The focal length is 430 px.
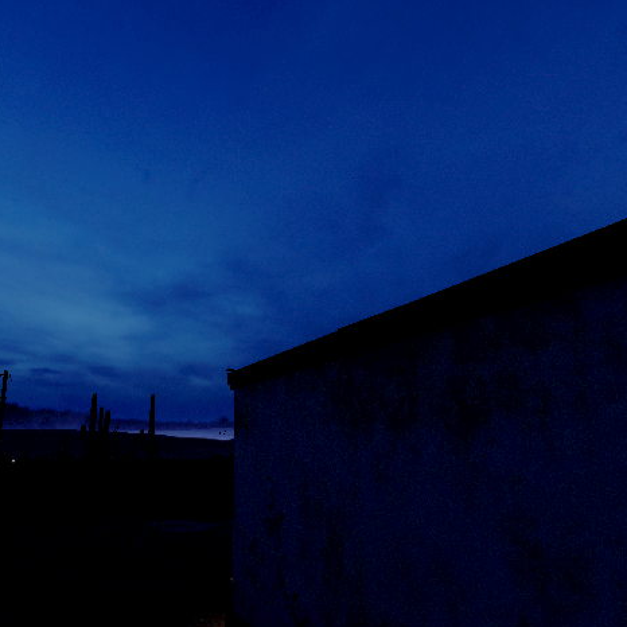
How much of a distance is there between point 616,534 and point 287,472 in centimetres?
338

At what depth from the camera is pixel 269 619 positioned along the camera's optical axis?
483 cm

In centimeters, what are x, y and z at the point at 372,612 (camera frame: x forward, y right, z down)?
(349, 50, 256)

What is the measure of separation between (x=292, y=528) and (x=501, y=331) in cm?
324

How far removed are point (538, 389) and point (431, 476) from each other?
3.43 feet

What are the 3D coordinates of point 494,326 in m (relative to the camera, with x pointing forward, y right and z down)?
(2.99, 1.19, 0.11)

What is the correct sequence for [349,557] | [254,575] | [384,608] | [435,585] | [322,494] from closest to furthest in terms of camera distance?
[435,585] → [384,608] → [349,557] → [322,494] → [254,575]

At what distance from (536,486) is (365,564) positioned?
5.91 feet

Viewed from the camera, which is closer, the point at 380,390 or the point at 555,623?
the point at 555,623

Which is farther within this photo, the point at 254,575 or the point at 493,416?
the point at 254,575

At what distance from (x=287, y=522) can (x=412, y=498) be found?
2073mm

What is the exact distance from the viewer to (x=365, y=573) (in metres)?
3.62

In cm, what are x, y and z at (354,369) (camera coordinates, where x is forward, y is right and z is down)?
(416, 39, 57)

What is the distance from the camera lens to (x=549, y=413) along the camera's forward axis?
8.51 ft

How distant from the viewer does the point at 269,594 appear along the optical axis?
16.1 ft

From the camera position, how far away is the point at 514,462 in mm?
2712

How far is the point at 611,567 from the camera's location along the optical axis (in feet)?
7.24

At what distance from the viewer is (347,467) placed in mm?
4032

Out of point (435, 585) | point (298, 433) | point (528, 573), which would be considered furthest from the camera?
point (298, 433)

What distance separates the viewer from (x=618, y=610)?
215 cm

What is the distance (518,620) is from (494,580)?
230mm

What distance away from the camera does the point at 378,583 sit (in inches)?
137

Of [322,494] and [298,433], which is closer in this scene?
[322,494]
